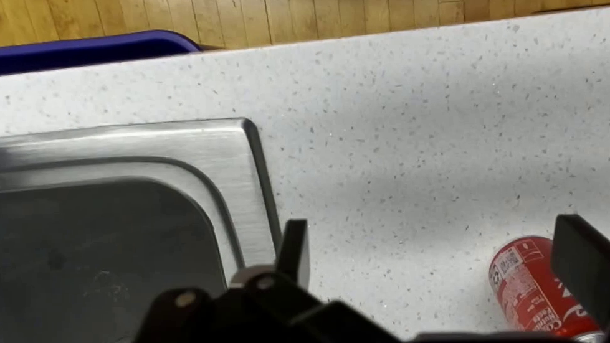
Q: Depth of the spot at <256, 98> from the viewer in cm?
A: The camera is 29.9 cm from the spot at <256, 98>.
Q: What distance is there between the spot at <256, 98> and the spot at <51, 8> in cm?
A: Close to 112.3 cm.
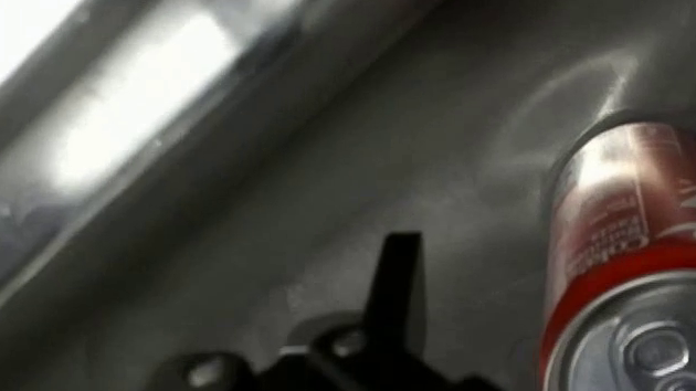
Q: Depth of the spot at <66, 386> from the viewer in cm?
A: The camera is 27.6 cm from the spot at <66, 386>.
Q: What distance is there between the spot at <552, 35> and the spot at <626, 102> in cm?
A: Close to 3.0 cm.
